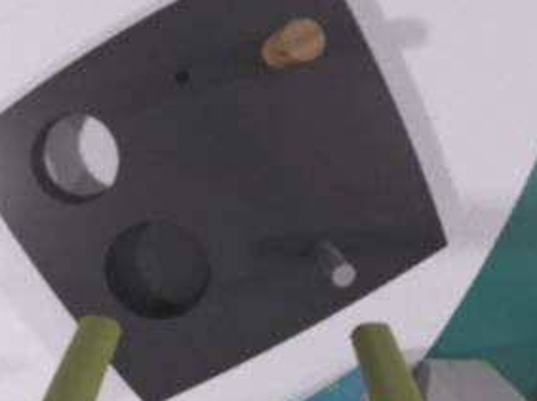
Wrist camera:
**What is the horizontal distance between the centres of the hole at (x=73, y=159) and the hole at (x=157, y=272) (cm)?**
6 cm

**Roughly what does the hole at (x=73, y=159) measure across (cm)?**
4 cm

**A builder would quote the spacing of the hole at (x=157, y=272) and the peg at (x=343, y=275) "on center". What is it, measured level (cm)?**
7 cm

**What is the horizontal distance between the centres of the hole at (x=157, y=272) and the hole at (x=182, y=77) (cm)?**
8 cm

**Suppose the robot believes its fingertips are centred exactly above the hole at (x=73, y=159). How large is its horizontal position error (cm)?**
8 cm

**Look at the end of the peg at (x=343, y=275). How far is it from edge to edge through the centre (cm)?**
1 cm

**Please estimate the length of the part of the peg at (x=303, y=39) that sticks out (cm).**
4 cm

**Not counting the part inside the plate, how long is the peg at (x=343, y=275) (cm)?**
3 cm

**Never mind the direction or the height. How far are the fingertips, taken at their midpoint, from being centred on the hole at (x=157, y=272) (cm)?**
3 cm

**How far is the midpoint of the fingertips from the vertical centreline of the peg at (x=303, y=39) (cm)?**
9 cm

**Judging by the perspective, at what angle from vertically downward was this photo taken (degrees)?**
17 deg

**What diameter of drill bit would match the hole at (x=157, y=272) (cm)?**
5 cm

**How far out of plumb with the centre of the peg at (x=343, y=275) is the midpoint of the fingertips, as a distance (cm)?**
4 cm

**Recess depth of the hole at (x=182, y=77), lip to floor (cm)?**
1 cm

